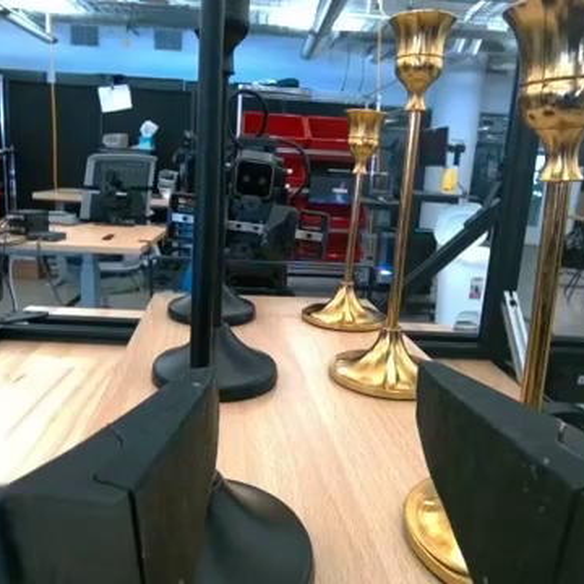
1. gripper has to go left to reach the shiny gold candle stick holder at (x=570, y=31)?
No
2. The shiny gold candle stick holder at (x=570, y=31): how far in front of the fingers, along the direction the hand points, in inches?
About 1.9in
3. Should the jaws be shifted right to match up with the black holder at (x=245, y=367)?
No
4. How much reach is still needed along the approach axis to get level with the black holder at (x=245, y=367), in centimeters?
About 15.3cm
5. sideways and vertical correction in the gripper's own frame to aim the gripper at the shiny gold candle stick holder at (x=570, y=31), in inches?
2.5in to the right, 2.9in up
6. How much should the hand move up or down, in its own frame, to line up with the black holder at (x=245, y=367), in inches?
3.0in down
